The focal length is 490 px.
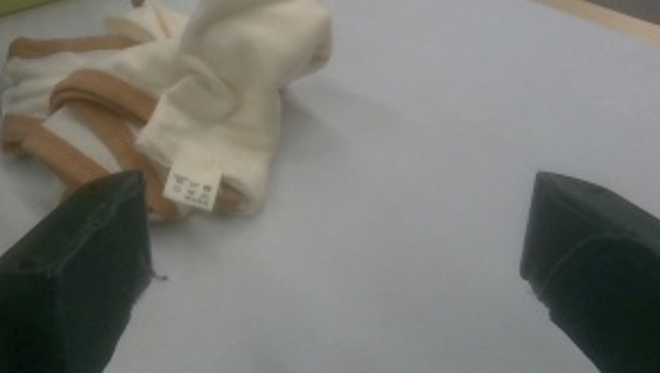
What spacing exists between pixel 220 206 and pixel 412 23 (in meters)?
0.222

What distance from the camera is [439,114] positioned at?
27.5 centimetres

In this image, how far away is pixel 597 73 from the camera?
1.066 feet

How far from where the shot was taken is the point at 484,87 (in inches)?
11.82

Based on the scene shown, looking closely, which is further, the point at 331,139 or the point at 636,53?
the point at 636,53

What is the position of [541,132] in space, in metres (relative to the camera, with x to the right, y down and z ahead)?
(0.112, -0.029, 0.271)

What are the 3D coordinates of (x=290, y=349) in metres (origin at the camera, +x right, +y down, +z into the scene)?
(-0.014, 0.055, 0.168)

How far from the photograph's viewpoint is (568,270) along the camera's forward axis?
3.44 inches

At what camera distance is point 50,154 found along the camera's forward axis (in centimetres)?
18.7

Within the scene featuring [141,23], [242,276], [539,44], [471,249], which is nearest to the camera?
[242,276]

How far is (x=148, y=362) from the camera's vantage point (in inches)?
6.26

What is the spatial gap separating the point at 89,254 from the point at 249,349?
0.107m

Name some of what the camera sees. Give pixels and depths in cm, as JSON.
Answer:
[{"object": "small white label", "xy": [193, 186], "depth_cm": 19.2}]

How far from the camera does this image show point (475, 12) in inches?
14.83

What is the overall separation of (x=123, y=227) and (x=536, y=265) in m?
0.075

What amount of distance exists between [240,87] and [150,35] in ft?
0.219

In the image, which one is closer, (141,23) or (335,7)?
(141,23)

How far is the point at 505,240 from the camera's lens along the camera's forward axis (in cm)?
21.3
